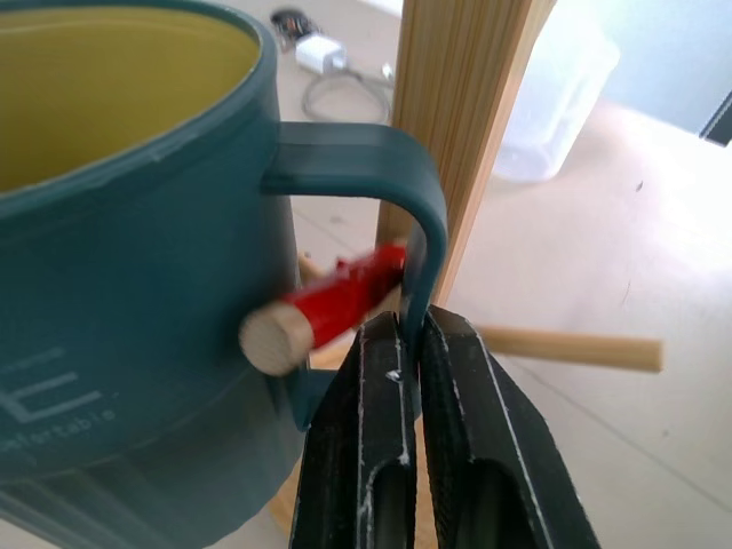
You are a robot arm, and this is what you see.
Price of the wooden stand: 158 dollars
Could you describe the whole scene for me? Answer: A black gripper is at the handle of a teal mug with a yellow inside, next to a wooden stand with round pegs. One peg with a red covering pokes through the mug's handle. Behind them, a white plug-like item with a cable and a translucent plastic container rest on a pale surface.
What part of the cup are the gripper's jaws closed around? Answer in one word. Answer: Handle
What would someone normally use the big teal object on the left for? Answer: Drinking hot or cold beverages
Based on this photo, what's the distance between the red-marked peg at pixel (343, 302) and the spot at (436, 384) in centimeters? Answer: 2.2 cm.
What's the z-distance of the spot at (708, 515) from the camera in centimeters? Answer: 23.3 cm.
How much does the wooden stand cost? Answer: 158 dollars
